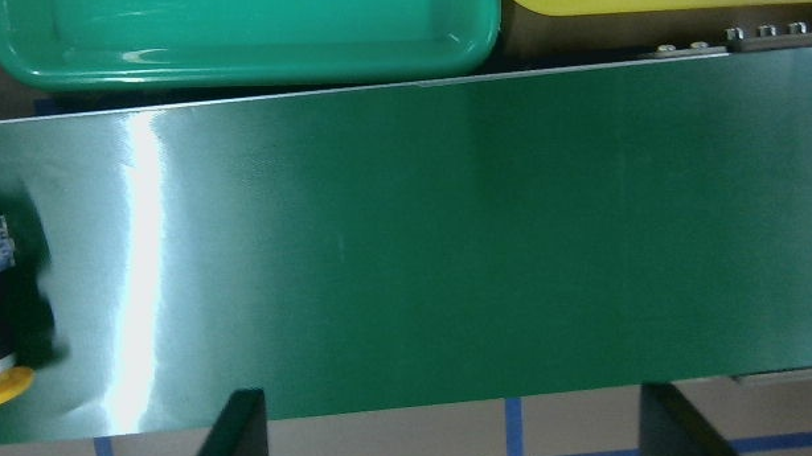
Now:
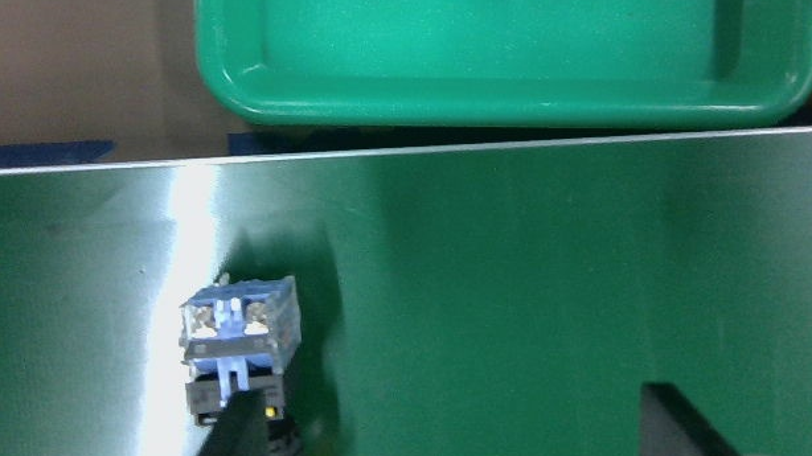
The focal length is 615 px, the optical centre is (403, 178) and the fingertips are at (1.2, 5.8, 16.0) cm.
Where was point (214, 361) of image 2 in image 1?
out of view
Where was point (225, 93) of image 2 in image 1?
[11, 66]
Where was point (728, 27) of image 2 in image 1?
out of view
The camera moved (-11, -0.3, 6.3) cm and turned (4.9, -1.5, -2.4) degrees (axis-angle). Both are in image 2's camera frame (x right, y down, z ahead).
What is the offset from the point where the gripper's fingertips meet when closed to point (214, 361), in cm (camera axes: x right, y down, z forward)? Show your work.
Same point in image 1: out of view, so can't triangulate
Estimated depth ≈ 18.0 cm
Right of the camera = (x - centre x) × depth / focal length = (214 - 403) × 18.0 / 615 = -5.5 cm
Down from the camera = (y - centre y) × depth / focal length = (361 - 178) × 18.0 / 615 = 5.4 cm
From the fingertips = (right, down, depth) - fingertips = (-5.5, 5.4, 18.0) - (1.2, 5.8, 16.0) = (-6.7, -0.4, 2.0) cm
Between the fingers? no
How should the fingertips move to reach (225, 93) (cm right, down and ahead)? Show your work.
Same point in image 1: (11, 66)
Lens distortion: small
Corrected for the turn = (11, 66) rotated by (-4.9, 1.5, 2.4) degrees = (42, 106)
Shift in x = 42 - 225 = -183 px
Pixels from centre = 42 - 403 = -361 px
Depth = (focal length × move right - pixels from centre × move ahead) / shift = (615 × (-11) - (-361) × 6.3) / (-183) = (-6765 - (-2274.3)) / (-183) = -4490.7 / (-183) = 24.5 cm
Right of the camera = (x - centre x) × depth / focal length = (225 - 403) × 24.5 / 615 = -7.1 cm
Down from the camera = (y - centre y) × depth / focal length = (93 - 178) × 24.5 / 615 = -3.4 cm
From the fingertips = (right, down, depth) - fingertips = (-7.1, -3.4, 24.5) - (1.2, 5.8, 16.0) = (-8.3, -9.2, 8.5) cm
Between the fingers? no
